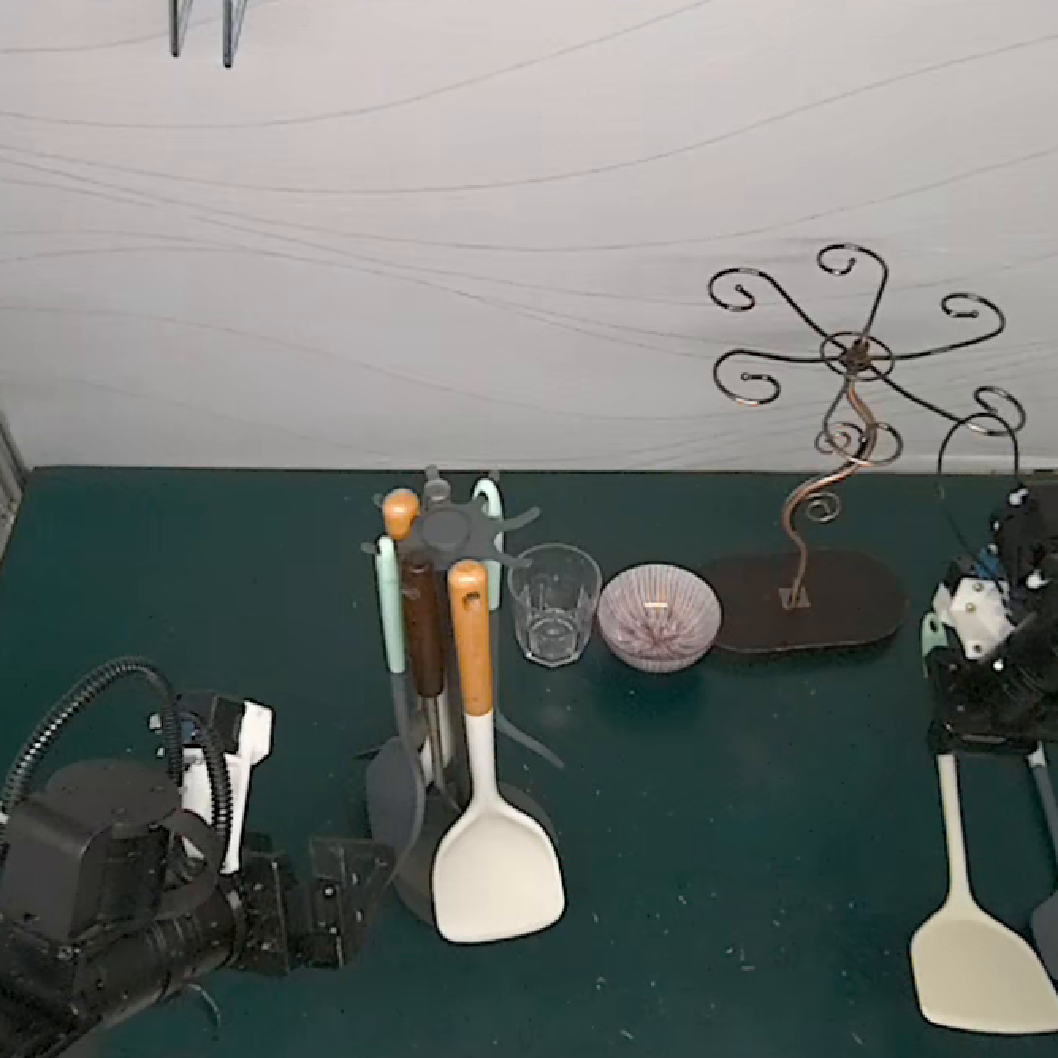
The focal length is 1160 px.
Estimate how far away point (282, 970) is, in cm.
59.5
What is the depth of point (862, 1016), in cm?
88.9
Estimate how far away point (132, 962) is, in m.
0.539
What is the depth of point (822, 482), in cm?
99.1
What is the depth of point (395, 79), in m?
0.946
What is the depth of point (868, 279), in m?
0.929
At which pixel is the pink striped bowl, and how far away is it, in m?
(659, 616), 1.101 m
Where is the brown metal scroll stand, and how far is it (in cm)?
(795, 599), 111.1 cm
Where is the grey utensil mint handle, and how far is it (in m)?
(395, 765), 0.885 m
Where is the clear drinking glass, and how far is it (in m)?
(551, 585), 1.085 m
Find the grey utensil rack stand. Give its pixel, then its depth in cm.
(453, 532), 64.8 cm
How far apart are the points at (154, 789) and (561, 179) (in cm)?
67.9
